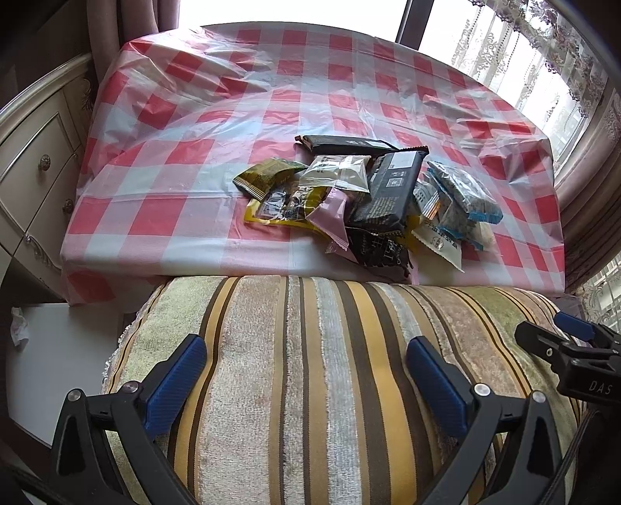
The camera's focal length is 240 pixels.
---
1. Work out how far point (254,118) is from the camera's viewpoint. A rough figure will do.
Estimated at 13 inches.
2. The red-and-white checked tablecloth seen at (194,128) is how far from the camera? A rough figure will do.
That's 11 inches.
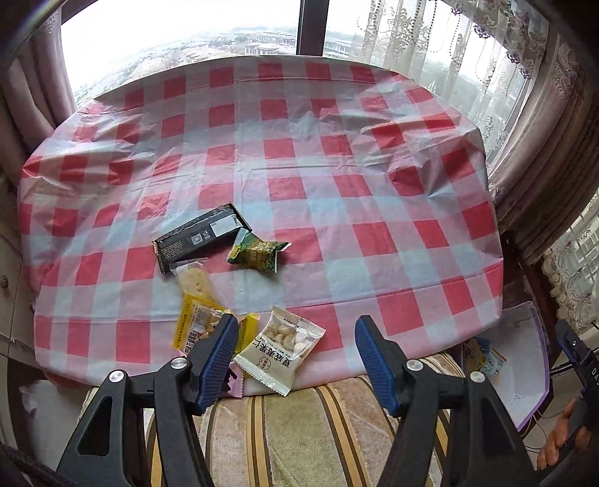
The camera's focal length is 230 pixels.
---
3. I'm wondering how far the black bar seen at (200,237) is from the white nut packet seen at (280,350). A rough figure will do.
Just about 7 inches.
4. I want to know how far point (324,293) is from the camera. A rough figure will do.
Somewhere near 11 inches.
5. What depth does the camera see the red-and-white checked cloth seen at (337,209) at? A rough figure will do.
Roughly 13 inches from the viewpoint.
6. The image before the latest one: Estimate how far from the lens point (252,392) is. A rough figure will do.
Close to 4 inches.
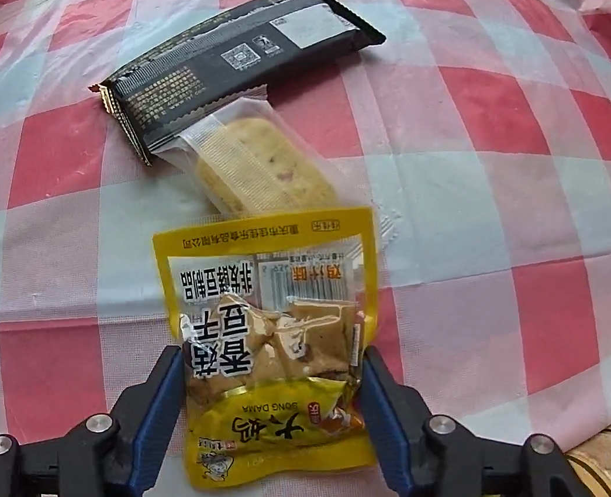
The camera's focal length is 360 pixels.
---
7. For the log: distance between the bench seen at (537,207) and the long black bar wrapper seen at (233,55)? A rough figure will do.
They're about 6 inches apart.
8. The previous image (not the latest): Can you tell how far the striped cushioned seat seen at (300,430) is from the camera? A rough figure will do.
The camera is 6 inches from the striped cushioned seat seen at (300,430).
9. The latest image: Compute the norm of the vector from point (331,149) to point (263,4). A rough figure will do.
approx 3 inches
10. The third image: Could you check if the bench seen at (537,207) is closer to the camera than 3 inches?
no
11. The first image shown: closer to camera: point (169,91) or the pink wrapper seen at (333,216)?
It's the pink wrapper seen at (333,216).
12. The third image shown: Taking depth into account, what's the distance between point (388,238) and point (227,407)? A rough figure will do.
~3 inches
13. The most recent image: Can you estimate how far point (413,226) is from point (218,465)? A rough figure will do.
Somewhere around 4 inches.
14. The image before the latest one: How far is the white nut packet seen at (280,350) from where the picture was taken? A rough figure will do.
The camera is 9 inches from the white nut packet seen at (280,350).
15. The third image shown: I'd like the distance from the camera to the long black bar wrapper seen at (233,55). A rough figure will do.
Close to 6 inches.
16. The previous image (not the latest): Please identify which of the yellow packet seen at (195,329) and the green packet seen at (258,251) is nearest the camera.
The yellow packet.
